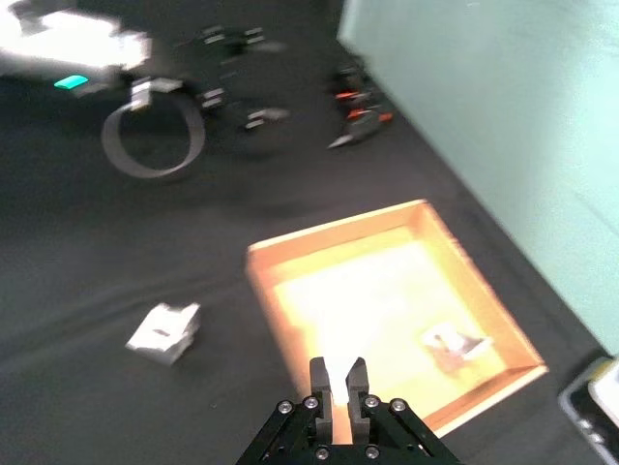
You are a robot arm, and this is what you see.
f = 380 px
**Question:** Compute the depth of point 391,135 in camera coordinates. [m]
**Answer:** 0.537 m.

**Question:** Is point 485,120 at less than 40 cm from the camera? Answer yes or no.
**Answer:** No.

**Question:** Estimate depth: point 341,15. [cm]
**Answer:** 97.0 cm.

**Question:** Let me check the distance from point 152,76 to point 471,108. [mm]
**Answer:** 667 mm.

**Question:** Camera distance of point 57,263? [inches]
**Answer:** 12.8 in.

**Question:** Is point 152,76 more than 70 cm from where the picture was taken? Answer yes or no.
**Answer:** No.

